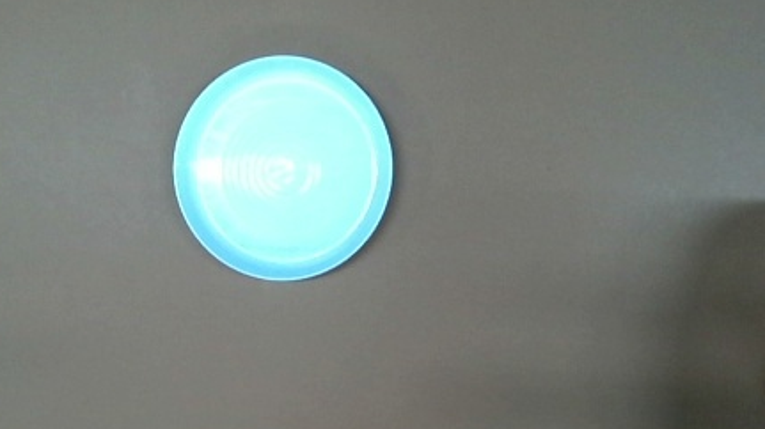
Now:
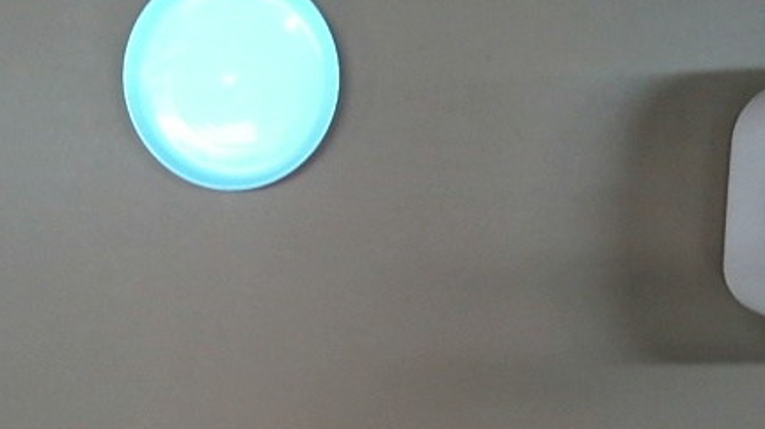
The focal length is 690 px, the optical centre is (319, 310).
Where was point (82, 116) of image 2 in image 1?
[131, 191]
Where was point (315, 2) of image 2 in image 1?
[373, 100]
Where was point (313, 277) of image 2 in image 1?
[347, 374]
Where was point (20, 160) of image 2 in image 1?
[66, 229]
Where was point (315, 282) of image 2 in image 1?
[348, 379]
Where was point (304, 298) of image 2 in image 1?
[336, 394]
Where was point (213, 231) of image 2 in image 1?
[250, 317]
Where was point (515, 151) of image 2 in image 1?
[569, 266]
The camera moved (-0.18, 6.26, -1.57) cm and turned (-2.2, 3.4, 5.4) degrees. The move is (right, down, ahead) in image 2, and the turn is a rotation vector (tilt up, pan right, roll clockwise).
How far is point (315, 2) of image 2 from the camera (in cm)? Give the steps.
In image 1: (373, 100)
Lens distortion: small
With the camera's turn undone = (373, 100) rotated by (2.2, -3.4, -5.4) degrees = (311, 69)
Shift in y = 69 - 2 = 67 px
Pixels from centre = 69 - 310 = -241 px
Depth = (focal length * move down - pixels from centre * move ahead) / shift = (690 * 6.26 - (-241) * (-1.57)) / 67 = (4319.4 - 378.37) / 67 = 3941.03 / 67 = 58.8 cm
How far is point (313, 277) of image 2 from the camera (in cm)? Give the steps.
In image 1: (347, 374)
Lens distortion: small
With the camera's turn undone = (347, 374) rotated by (2.2, -3.4, -5.4) degrees = (311, 346)
Shift in y = 346 - 277 = 69 px
Pixels from centre = 346 - 310 = 36 px
Depth = (focal length * move down - pixels from centre * move ahead) / shift = (690 * 6.26 - 36 * (-1.57)) / 69 = (4319.4 - (-56.52)) / 69 = 4375.92 / 69 = 63.4 cm
